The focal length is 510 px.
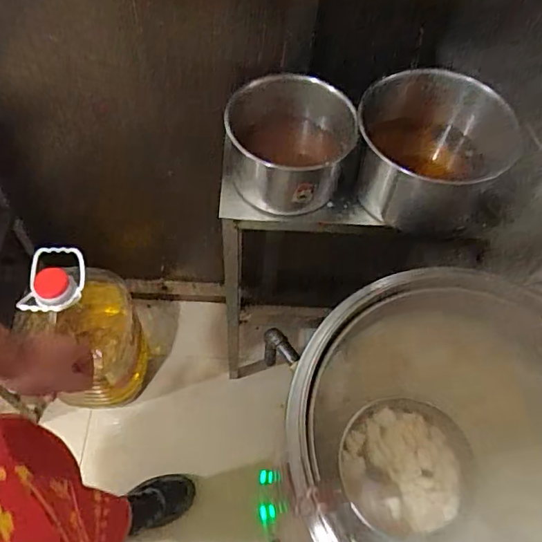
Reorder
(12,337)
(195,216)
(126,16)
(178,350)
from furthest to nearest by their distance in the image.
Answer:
(178,350) > (195,216) > (126,16) > (12,337)

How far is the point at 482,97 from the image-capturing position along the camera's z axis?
0.756 meters

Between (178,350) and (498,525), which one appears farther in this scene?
(178,350)

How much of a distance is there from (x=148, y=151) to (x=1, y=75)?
336mm

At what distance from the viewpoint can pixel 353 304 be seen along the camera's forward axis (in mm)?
734

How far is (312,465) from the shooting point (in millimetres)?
683

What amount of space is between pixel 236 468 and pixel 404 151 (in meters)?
0.947

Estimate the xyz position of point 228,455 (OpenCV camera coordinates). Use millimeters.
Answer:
(-117, 509, 1404)

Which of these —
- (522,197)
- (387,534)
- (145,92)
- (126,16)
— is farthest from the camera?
(145,92)

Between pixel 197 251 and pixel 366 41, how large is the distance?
2.545 feet

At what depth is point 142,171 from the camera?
126.7 centimetres

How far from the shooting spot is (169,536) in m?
1.300

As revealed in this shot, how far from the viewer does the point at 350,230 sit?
0.831 m

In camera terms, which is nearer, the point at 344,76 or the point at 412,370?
the point at 412,370

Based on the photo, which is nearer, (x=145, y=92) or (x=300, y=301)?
(x=145, y=92)

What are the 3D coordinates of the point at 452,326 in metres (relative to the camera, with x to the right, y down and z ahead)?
(0.285, 0.087, 0.802)

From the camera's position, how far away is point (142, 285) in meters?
1.605

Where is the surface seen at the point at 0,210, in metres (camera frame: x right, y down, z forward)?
(-0.676, -0.151, 1.275)

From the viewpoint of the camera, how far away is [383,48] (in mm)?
982

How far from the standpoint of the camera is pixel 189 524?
4.305ft

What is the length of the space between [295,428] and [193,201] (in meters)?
0.809

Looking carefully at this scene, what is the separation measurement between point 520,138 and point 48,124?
965mm

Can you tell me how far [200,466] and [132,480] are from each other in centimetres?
18.0
